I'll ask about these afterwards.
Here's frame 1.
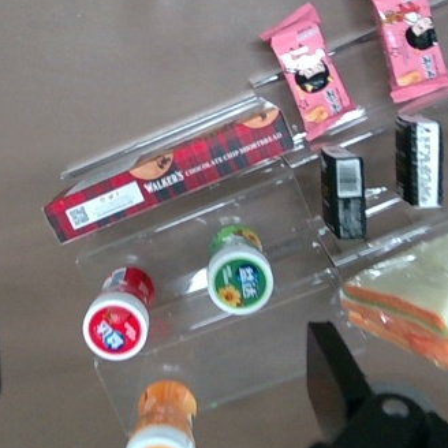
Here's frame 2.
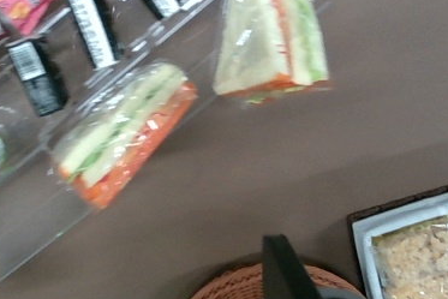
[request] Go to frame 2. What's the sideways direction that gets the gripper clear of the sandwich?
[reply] right
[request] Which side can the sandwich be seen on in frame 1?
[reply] right
